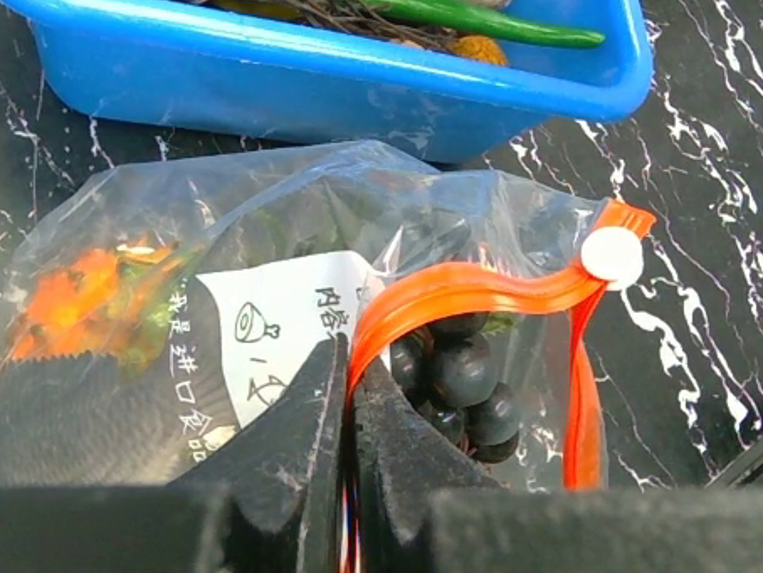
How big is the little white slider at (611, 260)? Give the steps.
Real size ≈ 1.7 cm
Edge pixels: (611, 227), (611, 289)
Size in pixels = 289 - 227 = 62 px
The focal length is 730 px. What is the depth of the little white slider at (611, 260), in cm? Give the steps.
Depth = focal length * real size / size in pixels = 730 * 1.7 / 62 = 20.0 cm
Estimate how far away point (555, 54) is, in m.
0.39
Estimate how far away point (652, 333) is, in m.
0.47
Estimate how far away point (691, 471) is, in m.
0.45
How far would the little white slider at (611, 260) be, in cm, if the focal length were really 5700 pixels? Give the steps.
Depth = focal length * real size / size in pixels = 5700 * 1.7 / 62 = 156.3 cm
